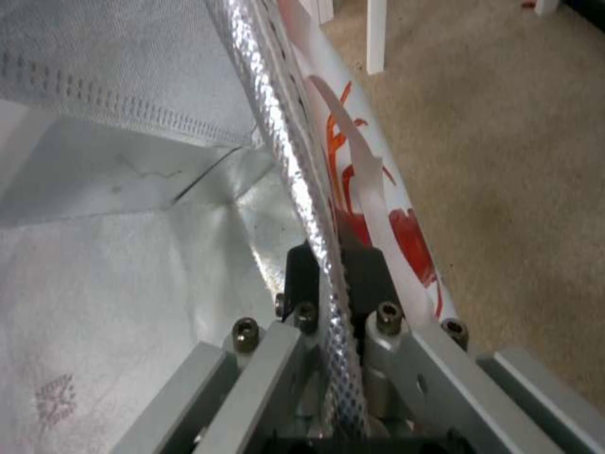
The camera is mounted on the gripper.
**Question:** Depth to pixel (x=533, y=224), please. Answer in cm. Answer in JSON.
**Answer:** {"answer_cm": 59.7}

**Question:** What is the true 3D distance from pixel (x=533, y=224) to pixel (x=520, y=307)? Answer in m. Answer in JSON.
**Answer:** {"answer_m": 0.153}

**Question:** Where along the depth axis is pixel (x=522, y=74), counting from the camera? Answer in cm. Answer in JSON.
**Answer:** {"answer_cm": 79.7}

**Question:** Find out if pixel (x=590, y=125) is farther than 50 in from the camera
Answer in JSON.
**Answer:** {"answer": false}

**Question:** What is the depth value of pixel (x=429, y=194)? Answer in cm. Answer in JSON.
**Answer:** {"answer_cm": 67.4}

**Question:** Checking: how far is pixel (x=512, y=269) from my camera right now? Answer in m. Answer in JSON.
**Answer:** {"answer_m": 0.558}

